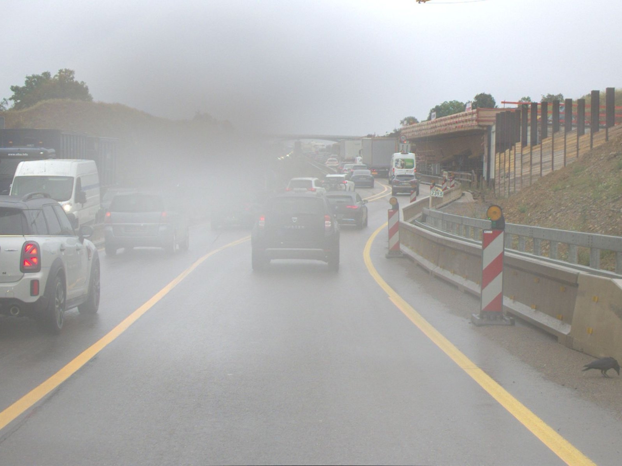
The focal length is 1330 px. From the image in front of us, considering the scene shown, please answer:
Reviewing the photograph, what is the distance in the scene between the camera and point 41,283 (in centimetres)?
1401

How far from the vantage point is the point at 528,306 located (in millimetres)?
16580

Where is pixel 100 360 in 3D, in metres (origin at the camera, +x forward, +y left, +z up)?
(13.12, 2.07, -1.25)

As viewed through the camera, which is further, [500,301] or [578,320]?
[500,301]

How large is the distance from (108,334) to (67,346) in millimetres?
635

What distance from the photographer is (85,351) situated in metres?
13.9

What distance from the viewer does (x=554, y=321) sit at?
54.1 feet

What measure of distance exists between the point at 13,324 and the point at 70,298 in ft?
2.13

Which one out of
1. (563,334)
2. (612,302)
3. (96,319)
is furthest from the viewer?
(563,334)

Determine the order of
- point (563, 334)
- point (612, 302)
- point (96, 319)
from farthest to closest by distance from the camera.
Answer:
point (563, 334), point (96, 319), point (612, 302)

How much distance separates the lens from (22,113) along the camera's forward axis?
549 inches

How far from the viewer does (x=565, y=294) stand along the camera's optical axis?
16.4 metres

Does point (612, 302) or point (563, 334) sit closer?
point (612, 302)

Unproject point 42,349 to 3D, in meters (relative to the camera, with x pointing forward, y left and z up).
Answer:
(14.04, 2.83, -1.22)

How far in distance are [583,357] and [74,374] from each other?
204 inches

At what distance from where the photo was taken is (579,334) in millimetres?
14088

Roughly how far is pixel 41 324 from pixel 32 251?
77 centimetres

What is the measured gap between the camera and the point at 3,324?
14.0 m

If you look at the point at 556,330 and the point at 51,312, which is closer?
the point at 51,312

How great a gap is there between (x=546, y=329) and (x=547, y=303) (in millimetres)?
333

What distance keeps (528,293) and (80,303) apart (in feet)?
18.7

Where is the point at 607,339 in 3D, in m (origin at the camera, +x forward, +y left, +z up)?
(13.32, -2.96, -1.06)

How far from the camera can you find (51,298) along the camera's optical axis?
14.0 metres
